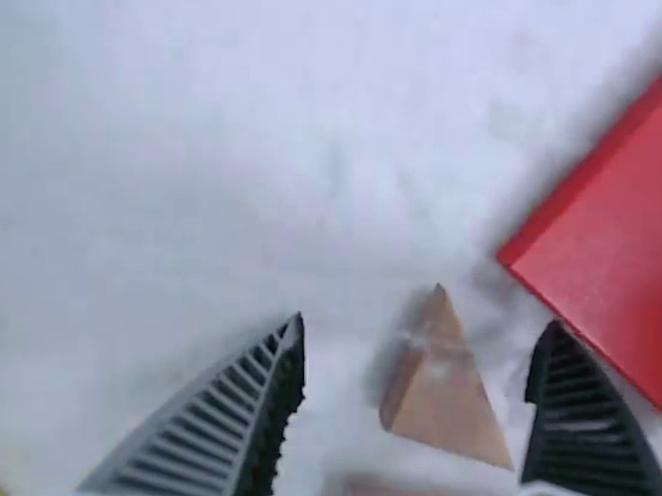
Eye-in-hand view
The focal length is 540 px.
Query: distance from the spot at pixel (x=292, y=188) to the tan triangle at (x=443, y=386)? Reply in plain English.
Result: The vector from the spot at pixel (x=292, y=188) to the tan triangle at (x=443, y=386) has a length of 5.8 centimeters.
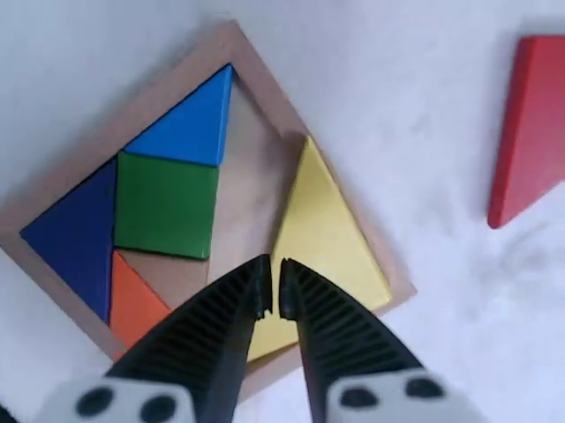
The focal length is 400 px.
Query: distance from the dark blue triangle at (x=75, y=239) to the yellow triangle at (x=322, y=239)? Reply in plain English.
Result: The vector from the dark blue triangle at (x=75, y=239) to the yellow triangle at (x=322, y=239) has a length of 9.1 centimeters.
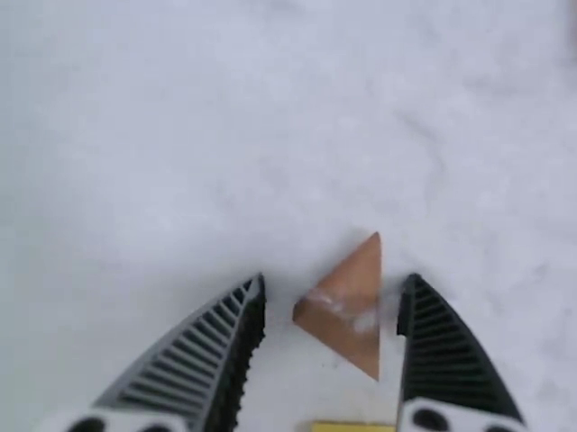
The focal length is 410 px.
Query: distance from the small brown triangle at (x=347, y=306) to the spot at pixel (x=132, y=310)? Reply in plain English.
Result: The vector from the small brown triangle at (x=347, y=306) to the spot at pixel (x=132, y=310) has a length of 6.4 centimeters.
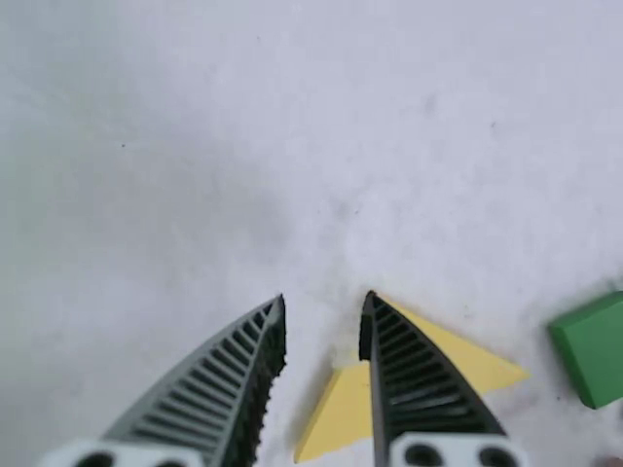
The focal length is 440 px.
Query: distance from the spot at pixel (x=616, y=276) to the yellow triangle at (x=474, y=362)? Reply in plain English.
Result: The vector from the spot at pixel (x=616, y=276) to the yellow triangle at (x=474, y=362) has a length of 6.8 centimeters.
